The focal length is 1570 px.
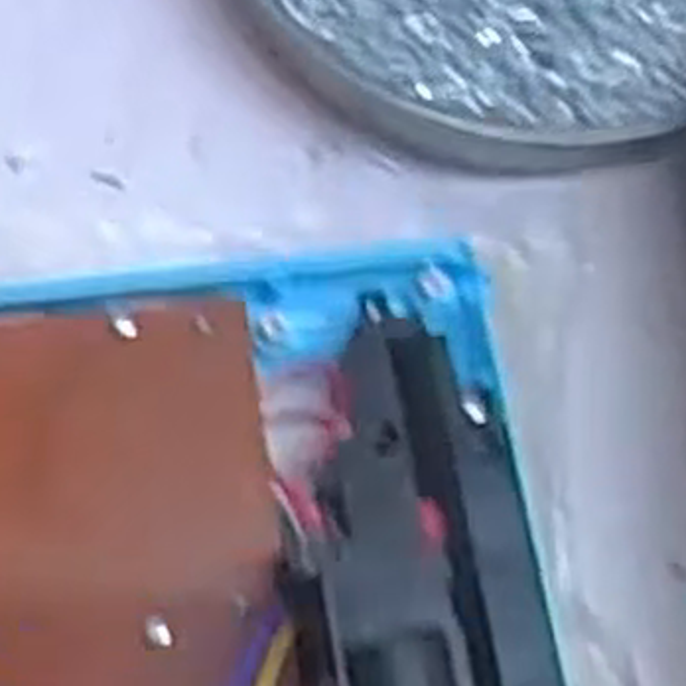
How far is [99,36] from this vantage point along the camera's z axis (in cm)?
32.6

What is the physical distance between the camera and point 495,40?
323 millimetres

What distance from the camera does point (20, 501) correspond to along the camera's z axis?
25.3 centimetres

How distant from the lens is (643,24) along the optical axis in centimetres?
32.6

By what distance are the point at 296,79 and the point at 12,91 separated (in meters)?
0.06

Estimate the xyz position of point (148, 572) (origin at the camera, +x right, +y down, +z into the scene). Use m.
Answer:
(-0.031, 0.036, 0.251)

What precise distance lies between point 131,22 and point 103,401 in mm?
102

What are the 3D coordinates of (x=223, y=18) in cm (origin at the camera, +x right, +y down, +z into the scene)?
(-2.5, -6.8, 32.5)

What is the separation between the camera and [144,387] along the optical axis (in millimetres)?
262

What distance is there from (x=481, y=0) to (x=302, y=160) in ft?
0.17

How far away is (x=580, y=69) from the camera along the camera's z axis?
321mm

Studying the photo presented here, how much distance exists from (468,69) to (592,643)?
11.9 cm

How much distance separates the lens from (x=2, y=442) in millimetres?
256

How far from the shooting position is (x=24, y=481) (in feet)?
0.83

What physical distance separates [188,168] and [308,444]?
7.5 centimetres

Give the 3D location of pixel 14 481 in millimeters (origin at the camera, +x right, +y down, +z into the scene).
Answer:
(-53, 23, 255)

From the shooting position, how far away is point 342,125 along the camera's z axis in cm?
31.9
